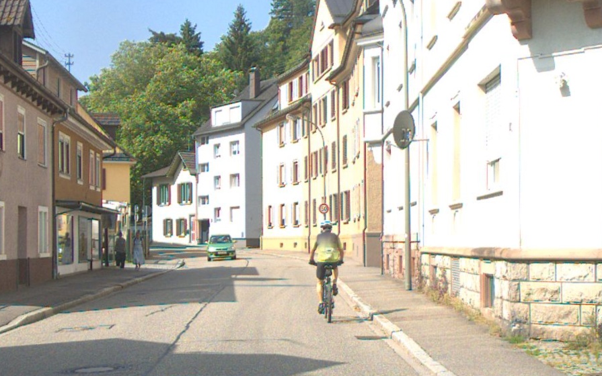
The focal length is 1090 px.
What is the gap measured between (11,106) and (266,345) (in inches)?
650

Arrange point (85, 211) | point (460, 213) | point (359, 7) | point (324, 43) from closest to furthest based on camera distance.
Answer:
point (460, 213) → point (85, 211) → point (359, 7) → point (324, 43)

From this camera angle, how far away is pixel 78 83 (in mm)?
43597

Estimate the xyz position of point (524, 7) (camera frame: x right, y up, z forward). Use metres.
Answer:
(3.01, 2.31, 14.72)

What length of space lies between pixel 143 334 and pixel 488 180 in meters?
6.12

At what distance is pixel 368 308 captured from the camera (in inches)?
850

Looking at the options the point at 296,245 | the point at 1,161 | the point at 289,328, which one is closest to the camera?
the point at 289,328

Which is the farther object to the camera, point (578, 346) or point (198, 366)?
point (578, 346)

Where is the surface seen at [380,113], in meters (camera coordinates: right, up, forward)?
(2.71, 2.39, 37.08)

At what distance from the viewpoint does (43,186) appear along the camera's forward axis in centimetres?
3383

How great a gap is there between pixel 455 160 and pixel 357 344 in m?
6.61

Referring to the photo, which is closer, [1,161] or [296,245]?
[1,161]

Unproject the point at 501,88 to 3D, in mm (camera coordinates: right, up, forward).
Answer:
(3064, 1455, 16669)

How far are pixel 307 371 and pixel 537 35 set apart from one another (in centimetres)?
565

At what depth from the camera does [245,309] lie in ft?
73.3

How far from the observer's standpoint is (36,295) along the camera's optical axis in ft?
89.3

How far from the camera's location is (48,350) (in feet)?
50.5

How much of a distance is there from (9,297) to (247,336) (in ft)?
37.8

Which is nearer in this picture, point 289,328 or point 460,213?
point 289,328

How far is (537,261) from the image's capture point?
48.1ft

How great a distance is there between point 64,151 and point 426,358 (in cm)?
2677

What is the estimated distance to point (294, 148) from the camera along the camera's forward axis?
76669 mm

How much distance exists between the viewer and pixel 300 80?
77292mm
